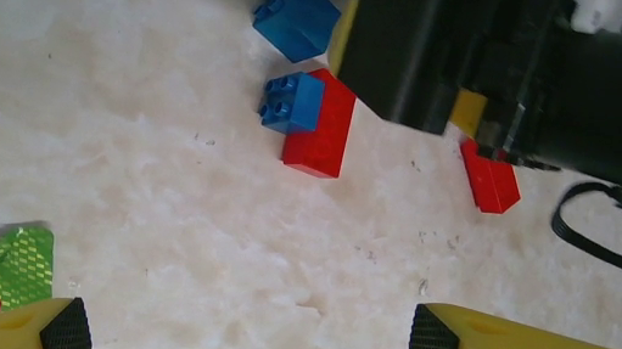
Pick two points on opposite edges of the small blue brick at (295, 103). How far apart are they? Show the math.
Physical span ~ 3.7 cm
Edges: (265, 97), (321, 109)
Span in the image = sqrt((321 - 265)**2 + (109 - 97)**2) = 57 px
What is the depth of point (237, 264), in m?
0.29
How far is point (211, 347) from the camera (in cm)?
28.0
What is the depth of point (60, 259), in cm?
23.9
